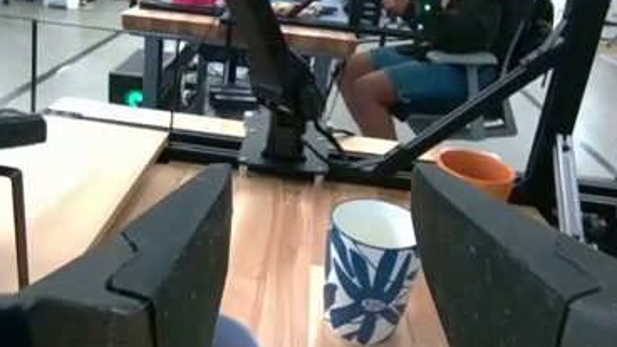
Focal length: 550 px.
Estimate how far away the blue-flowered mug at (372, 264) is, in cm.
47.7
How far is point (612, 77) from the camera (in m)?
3.944
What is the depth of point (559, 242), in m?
0.073
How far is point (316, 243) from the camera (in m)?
0.624
